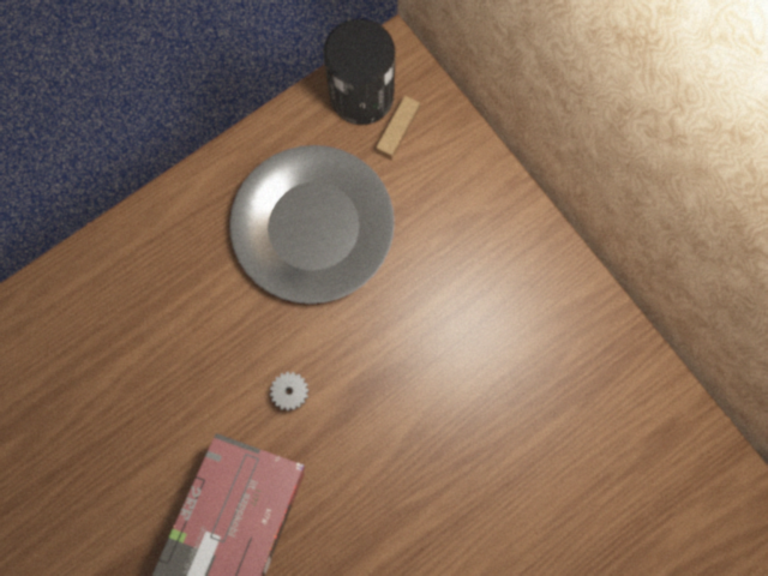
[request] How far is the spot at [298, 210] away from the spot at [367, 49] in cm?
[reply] 19.1 cm
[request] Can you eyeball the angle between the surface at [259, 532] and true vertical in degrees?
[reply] 76 deg
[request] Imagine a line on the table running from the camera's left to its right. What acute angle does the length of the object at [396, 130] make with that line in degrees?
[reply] 63 deg
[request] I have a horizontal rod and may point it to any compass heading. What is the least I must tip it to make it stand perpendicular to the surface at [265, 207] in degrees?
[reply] 67 deg
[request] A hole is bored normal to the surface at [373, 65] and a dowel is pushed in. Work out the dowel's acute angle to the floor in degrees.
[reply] 90 deg
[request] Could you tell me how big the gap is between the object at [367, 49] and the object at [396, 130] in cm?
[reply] 1.0 cm
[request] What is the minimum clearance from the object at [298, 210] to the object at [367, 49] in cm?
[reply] 3.7 cm
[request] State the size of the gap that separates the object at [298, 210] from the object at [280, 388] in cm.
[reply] 7.5 cm
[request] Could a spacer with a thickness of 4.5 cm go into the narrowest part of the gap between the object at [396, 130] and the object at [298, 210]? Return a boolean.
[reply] false
